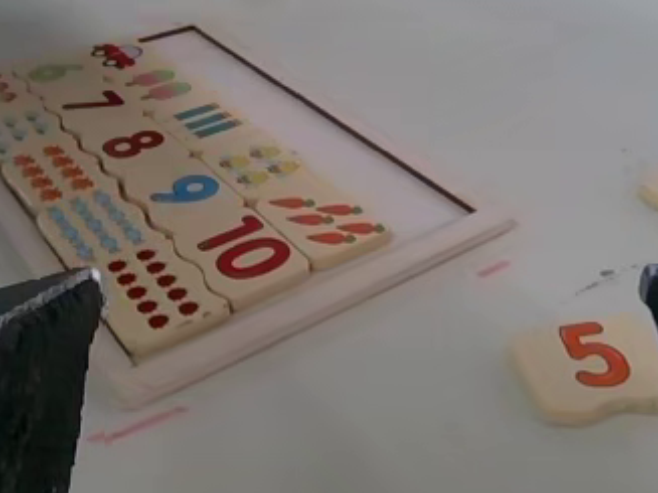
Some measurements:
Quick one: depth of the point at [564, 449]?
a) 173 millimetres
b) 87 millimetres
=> a
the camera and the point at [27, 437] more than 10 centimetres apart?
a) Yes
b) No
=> b
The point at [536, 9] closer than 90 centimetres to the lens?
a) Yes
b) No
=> a
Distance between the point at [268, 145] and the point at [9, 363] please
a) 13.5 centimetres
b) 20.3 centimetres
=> b
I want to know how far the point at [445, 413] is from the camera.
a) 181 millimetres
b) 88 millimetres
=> a
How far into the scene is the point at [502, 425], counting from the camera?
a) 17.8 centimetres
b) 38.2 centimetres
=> a
